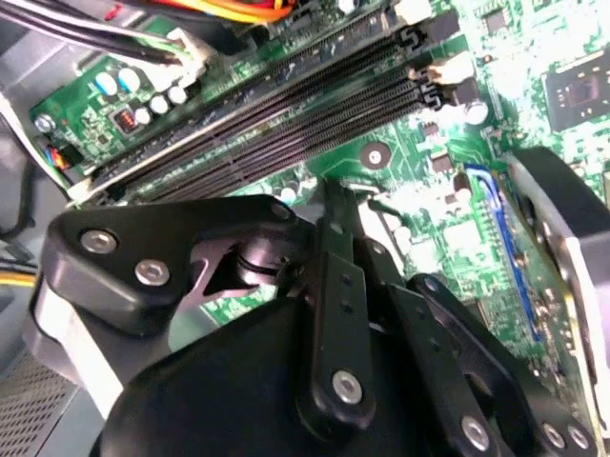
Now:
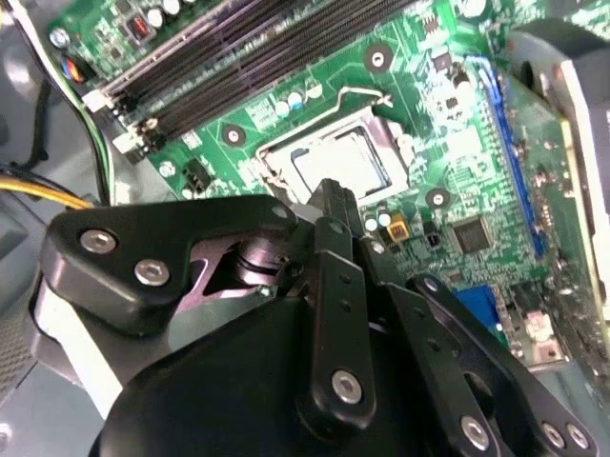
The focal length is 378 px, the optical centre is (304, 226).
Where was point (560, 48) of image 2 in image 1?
[562, 213]
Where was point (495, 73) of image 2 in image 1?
[496, 186]
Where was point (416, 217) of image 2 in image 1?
hidden
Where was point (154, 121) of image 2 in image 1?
hidden
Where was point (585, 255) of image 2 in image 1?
[585, 395]
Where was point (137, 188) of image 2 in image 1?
hidden
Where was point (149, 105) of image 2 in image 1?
[138, 187]
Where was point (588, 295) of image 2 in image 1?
[588, 422]
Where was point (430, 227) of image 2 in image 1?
hidden
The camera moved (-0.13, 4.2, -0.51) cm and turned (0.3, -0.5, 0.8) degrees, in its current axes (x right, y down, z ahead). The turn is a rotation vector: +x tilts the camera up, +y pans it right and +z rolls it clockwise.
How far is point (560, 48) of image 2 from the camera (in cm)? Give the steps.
In image 1: (562, 213)
Lens distortion: small
Without the rotation = (562, 213) rotated by (-0.3, 0.5, -0.8) degrees = (567, 211)
Parallax in y = 211 - 48 = 163 px
Pixels from centre = 211 - 226 = -15 px
Depth = (focal length × move down - pixels from centre × move ahead) / parallax = (378 × 4.2 - (-15) × (-0.51)) / 163 = (1587.6 - 7.65) / 163 = 1579.95 / 163 = 9.7 cm
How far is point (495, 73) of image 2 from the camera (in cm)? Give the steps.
In image 1: (496, 186)
Lens distortion: small
Without the rotation = (496, 186) rotated by (-0.3, 0.5, -0.8) degrees = (499, 185)
Parallax in y = 185 - 73 = 112 px
Pixels from centre = 185 - 226 = -41 px
Depth = (focal length × move down - pixels from centre × move ahead) / parallax = (378 × 4.2 - (-41) × (-0.51)) / 112 = (1587.6 - 20.91) / 112 = 1566.69 / 112 = 14.0 cm
